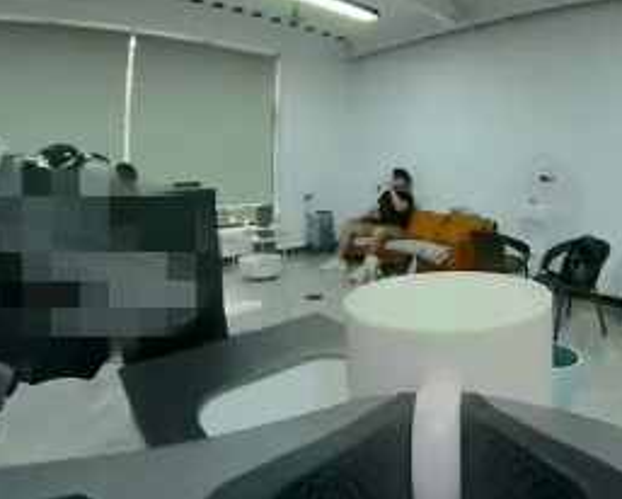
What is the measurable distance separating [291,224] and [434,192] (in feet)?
6.132

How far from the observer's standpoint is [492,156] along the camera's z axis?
3094 mm

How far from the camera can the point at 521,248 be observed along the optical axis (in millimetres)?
2407

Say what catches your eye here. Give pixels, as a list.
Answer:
- mug (448,340)

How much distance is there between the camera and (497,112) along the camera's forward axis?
2982 mm

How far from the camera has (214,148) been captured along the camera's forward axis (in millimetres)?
4217

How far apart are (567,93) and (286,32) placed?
3.294 metres

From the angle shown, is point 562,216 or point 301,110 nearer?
point 562,216

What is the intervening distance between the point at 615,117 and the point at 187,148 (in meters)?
4.236

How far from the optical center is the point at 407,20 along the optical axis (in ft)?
11.792

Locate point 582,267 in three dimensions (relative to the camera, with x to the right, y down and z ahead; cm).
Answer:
(176.7, 16.3, 198.1)

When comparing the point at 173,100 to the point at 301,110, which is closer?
the point at 173,100

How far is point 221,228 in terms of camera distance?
4.378 meters

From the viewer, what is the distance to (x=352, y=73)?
4.648 m

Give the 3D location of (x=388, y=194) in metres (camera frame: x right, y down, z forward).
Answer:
(0.807, -0.582, 3.861)

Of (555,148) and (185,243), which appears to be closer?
(185,243)

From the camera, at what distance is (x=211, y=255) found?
48.27 inches

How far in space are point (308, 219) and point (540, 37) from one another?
3.350 m
